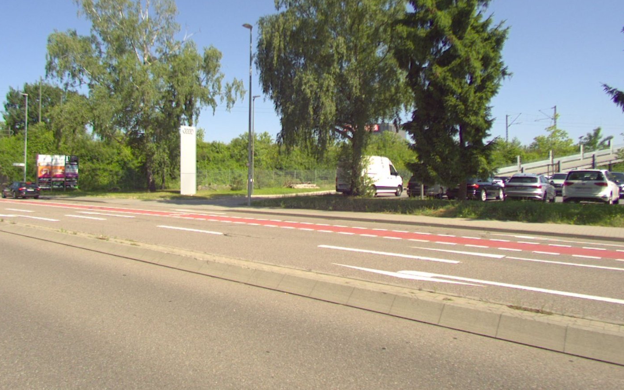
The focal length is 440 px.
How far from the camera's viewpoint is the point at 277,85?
22.8 m

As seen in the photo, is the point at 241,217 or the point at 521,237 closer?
the point at 521,237

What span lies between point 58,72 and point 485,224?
1249 inches

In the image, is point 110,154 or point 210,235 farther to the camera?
point 110,154

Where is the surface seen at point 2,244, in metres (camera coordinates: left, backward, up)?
(6.70, -9.03, -1.05)

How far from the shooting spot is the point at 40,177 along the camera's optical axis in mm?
43045

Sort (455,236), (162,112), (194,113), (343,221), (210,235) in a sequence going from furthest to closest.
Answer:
(194,113) → (162,112) → (343,221) → (455,236) → (210,235)

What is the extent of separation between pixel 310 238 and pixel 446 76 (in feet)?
33.7

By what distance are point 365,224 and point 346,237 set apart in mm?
5598

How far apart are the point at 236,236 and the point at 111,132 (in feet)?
92.5

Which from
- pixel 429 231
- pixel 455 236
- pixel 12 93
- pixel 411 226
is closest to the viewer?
pixel 455 236

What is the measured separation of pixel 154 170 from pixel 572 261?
3334cm

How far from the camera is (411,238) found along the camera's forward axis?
1232cm

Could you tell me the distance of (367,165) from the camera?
996 inches

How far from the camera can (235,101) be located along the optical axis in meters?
37.9

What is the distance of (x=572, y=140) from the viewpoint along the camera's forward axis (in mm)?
35972

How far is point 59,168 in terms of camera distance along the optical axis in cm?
4363

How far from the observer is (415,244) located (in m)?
10.9

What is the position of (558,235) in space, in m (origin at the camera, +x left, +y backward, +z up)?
(-7.53, -14.62, -1.17)

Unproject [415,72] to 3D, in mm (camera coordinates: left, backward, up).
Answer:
(-4557, -19984, 5299)

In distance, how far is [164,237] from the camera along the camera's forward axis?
34.4ft

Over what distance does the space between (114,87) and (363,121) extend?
79.3ft

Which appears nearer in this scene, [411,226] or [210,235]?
[210,235]
